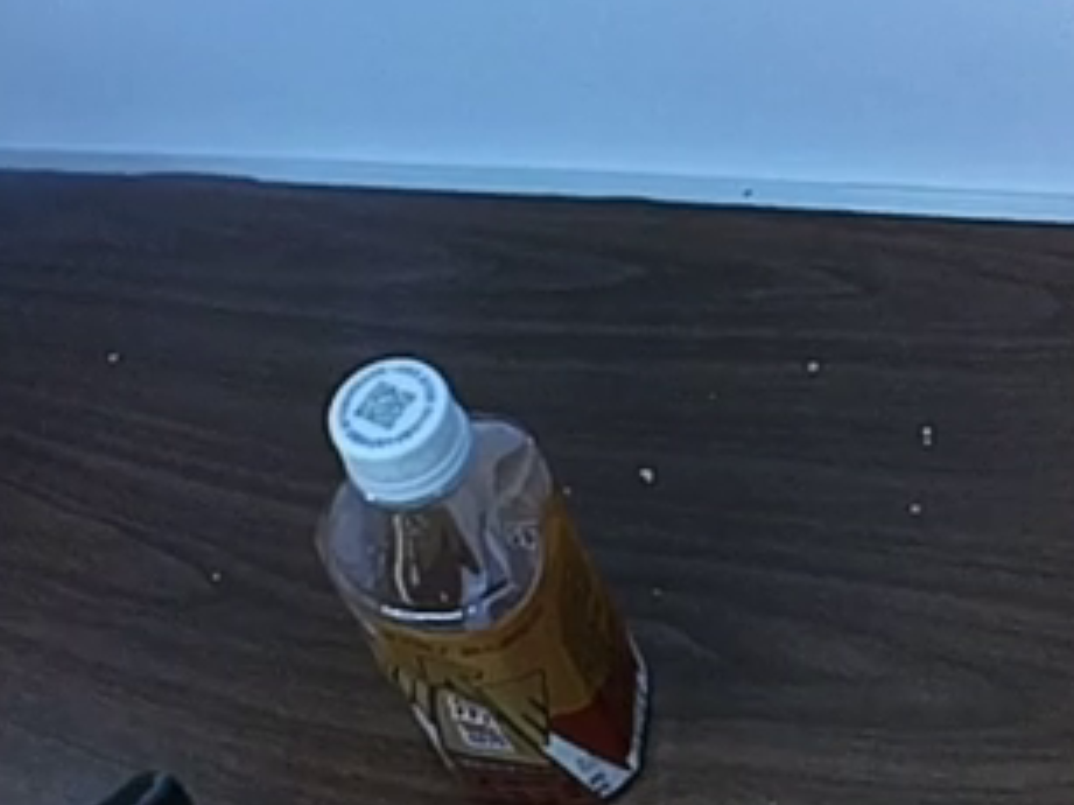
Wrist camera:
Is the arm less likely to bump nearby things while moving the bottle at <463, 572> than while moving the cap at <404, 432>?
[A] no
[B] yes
[A]

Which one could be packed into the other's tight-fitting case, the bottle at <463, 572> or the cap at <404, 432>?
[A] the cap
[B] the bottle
[A]

